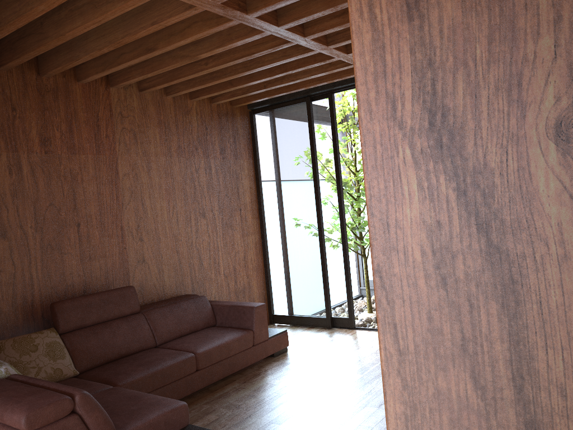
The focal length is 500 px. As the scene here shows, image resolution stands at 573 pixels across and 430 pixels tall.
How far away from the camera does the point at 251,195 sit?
519 cm

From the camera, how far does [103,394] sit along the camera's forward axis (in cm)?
269

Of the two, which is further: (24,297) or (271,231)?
(271,231)

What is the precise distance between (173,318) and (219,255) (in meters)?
1.04

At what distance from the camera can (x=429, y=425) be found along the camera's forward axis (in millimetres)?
291

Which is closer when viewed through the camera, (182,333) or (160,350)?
(160,350)

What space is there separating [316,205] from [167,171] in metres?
1.45

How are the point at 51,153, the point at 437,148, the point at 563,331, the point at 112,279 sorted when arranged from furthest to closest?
the point at 112,279
the point at 51,153
the point at 437,148
the point at 563,331

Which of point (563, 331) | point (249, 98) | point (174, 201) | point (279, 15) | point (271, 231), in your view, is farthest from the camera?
point (271, 231)

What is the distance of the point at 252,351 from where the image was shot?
386 centimetres

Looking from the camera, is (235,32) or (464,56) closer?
(464,56)

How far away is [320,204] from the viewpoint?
15.9ft

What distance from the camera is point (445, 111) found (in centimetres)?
27

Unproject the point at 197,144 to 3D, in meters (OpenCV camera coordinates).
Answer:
(-0.90, -0.68, 4.61)

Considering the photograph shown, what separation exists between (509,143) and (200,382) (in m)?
3.44

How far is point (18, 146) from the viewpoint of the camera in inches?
129

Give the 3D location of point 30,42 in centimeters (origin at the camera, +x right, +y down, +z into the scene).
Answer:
(-157, -104, 295)

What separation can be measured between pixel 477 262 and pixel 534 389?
0.23 ft

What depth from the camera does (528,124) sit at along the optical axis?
0.25 meters

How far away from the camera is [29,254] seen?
10.8 feet

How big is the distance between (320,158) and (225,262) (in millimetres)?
1374

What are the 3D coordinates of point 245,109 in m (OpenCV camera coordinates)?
(-0.51, -1.14, 5.21)

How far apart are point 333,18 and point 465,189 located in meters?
3.01
